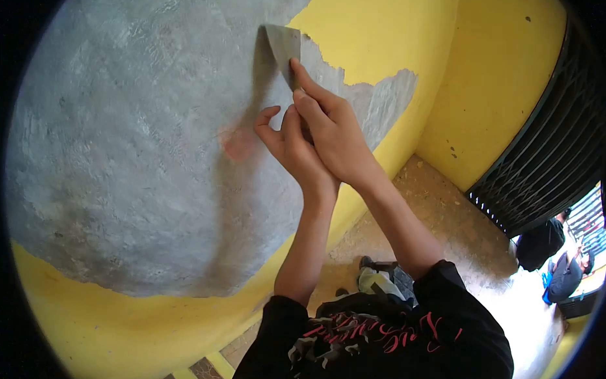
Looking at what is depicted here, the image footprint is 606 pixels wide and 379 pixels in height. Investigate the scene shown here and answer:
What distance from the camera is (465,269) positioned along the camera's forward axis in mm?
1163

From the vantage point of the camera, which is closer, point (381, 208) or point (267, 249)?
point (381, 208)

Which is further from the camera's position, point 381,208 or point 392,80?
point 392,80

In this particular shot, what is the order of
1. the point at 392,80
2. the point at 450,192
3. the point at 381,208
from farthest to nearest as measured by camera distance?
1. the point at 450,192
2. the point at 392,80
3. the point at 381,208

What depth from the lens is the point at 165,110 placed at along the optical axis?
0.158 metres

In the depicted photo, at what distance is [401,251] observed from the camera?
25.9 centimetres

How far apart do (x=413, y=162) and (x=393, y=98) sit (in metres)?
1.370

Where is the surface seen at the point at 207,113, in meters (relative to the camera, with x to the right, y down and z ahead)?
(-0.111, -0.087, 0.200)

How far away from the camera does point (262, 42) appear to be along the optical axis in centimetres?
18.5

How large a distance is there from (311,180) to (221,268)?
38.6 centimetres

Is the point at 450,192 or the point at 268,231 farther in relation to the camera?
the point at 450,192

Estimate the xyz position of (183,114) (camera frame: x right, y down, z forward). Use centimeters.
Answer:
(-13.1, -8.0, 17.8)

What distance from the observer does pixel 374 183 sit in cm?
19.9

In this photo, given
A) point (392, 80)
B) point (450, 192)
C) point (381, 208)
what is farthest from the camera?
point (450, 192)

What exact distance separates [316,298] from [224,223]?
1.282 m

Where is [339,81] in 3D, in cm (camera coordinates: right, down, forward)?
(6.9, -20.5, 33.5)

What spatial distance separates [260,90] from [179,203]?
7.59 inches

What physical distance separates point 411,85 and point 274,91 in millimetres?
651

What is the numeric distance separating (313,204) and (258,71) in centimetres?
17.7

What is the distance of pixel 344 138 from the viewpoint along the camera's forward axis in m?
0.188

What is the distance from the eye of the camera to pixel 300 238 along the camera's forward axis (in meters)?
0.271

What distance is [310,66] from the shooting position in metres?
0.264

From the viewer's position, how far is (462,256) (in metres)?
1.229
